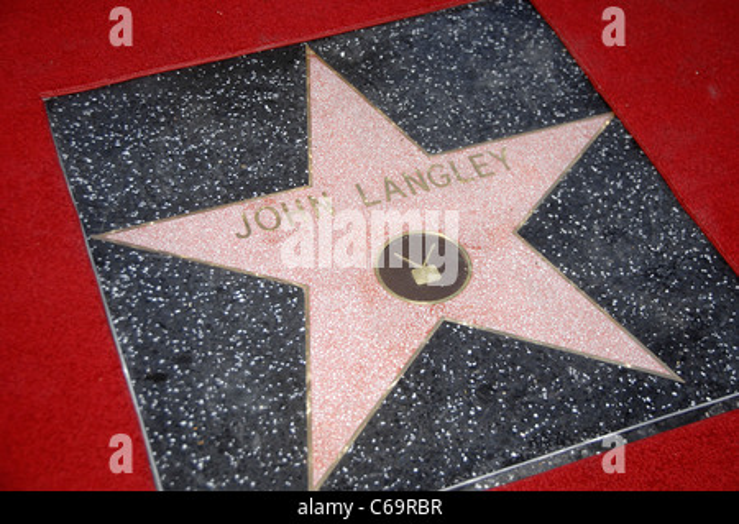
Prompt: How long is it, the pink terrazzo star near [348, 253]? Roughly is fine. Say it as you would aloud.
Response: eighty centimetres

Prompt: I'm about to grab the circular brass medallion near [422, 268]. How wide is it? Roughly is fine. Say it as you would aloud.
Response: thirteen centimetres

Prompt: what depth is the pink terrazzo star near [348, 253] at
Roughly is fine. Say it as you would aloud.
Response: one hundred twenty-four centimetres

